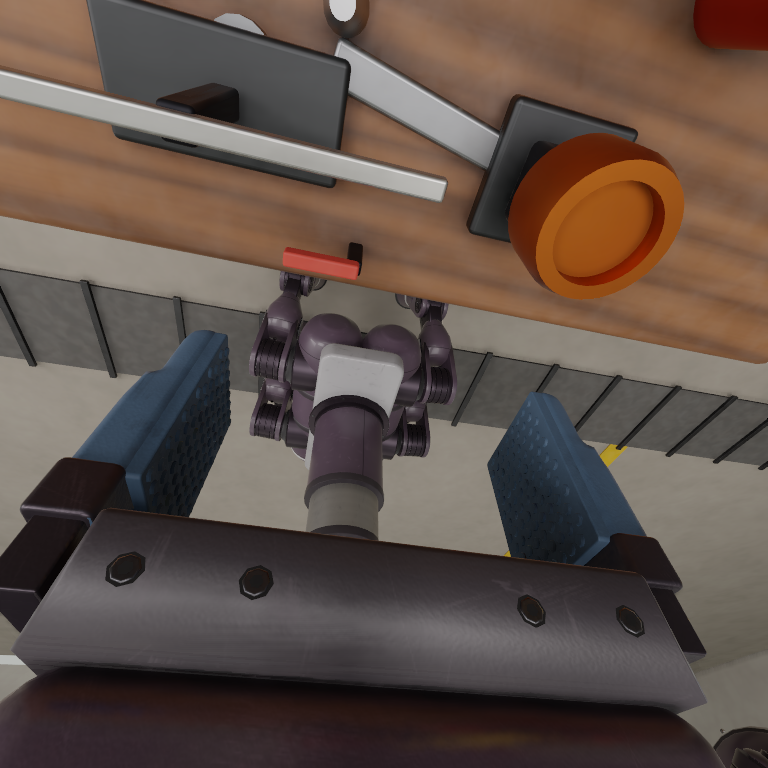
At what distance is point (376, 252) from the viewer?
1.437 ft

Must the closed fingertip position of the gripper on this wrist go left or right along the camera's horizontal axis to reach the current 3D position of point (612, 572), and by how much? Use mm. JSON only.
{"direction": "right", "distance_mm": 45}

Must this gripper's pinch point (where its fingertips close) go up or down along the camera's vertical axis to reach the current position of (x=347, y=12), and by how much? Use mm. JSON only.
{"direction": "up", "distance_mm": 263}

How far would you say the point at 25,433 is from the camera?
1.841m

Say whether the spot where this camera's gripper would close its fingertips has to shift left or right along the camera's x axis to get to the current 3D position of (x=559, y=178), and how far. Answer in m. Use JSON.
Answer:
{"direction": "right", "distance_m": 0.123}

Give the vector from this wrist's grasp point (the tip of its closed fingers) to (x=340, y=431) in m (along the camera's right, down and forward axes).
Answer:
(-0.090, 0.094, 0.701)

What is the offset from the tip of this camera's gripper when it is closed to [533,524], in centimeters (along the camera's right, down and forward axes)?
(4.5, 3.2, -2.1)

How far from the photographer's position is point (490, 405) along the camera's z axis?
1758 mm

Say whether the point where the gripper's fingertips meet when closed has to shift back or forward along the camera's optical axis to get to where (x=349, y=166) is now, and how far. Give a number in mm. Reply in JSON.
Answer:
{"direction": "forward", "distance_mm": 127}

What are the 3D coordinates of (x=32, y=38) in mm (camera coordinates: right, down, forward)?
(-284, -279, 314)

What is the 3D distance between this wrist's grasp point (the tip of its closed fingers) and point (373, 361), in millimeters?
702

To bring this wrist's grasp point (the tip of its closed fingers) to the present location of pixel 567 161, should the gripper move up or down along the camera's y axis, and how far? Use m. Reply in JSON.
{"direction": "up", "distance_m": 0.162}

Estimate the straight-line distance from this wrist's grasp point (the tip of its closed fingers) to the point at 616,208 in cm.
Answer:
26.4

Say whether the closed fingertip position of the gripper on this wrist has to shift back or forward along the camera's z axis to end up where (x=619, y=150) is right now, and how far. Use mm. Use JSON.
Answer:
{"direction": "forward", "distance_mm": 121}

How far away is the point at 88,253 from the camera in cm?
126.7

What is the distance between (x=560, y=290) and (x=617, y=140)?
0.104 m

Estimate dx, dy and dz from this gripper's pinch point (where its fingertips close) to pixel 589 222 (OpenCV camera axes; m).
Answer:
(0.155, -0.127, 0.156)

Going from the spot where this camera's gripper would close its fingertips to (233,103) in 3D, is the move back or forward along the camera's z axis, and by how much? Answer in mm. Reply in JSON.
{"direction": "forward", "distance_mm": 181}

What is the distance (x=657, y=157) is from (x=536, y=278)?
0.335 ft

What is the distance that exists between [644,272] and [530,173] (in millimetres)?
116
